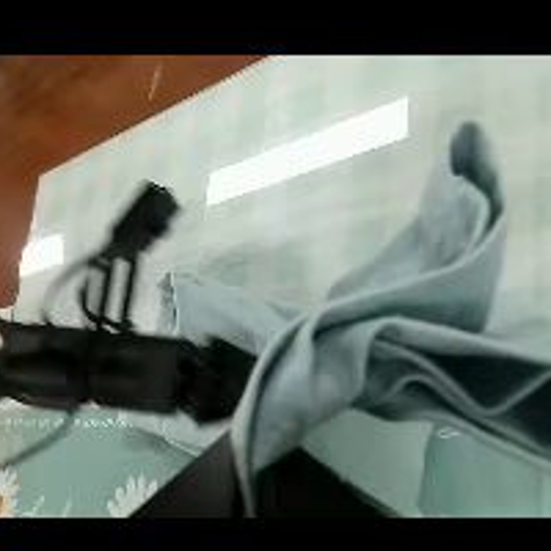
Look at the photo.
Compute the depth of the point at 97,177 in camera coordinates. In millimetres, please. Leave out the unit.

869

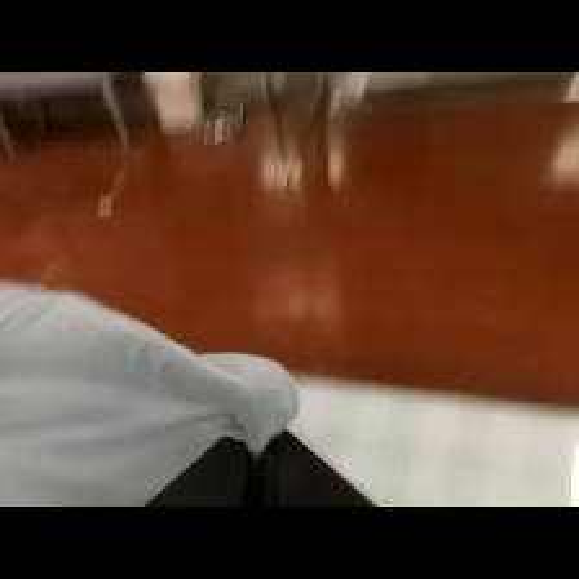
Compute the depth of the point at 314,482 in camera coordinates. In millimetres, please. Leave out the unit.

146

